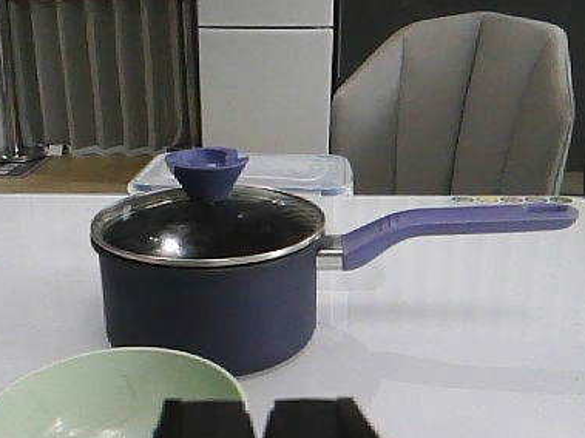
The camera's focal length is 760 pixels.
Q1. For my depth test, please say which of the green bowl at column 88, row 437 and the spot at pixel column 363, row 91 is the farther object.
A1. spot at pixel column 363, row 91

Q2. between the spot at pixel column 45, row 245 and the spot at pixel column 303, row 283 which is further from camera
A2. spot at pixel column 45, row 245

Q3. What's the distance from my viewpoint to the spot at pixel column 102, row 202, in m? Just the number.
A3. 0.894

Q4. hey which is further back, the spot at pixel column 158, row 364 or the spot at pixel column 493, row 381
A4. spot at pixel column 493, row 381

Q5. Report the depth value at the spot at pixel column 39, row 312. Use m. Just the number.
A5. 0.614

